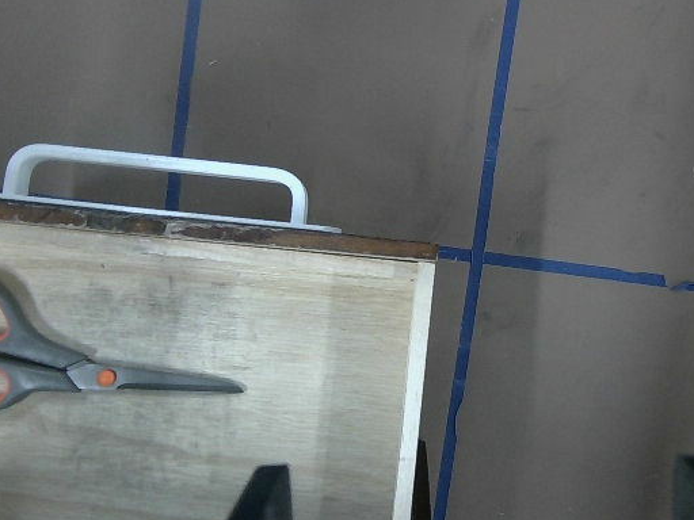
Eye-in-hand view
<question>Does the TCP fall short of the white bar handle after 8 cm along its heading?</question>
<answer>Yes.</answer>
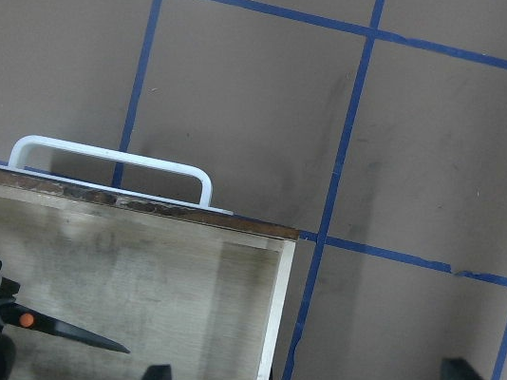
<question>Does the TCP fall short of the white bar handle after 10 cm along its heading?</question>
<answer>Yes.</answer>
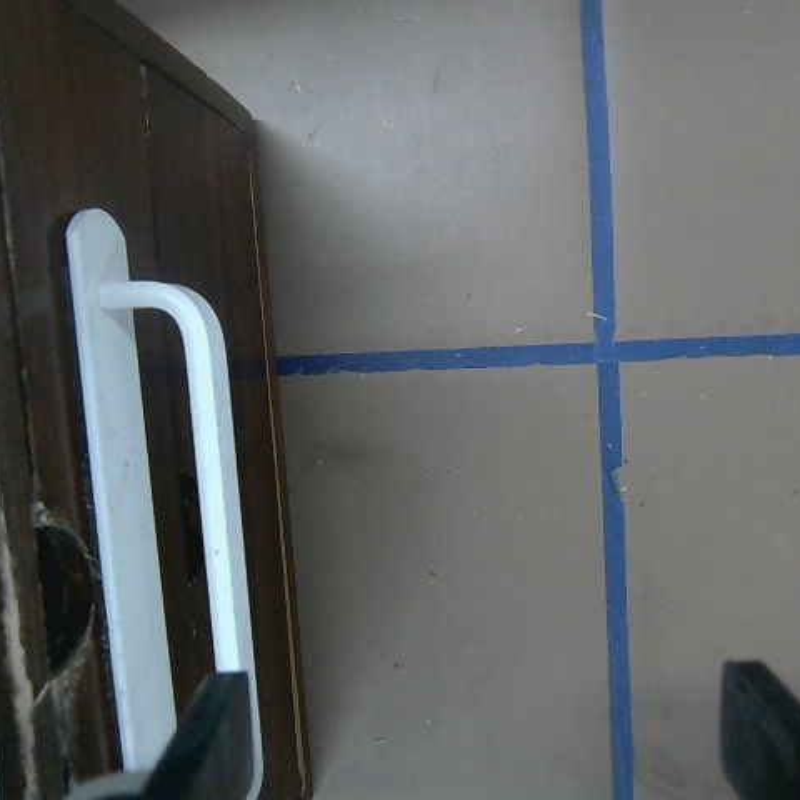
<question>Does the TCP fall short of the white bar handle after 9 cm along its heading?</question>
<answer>No.</answer>
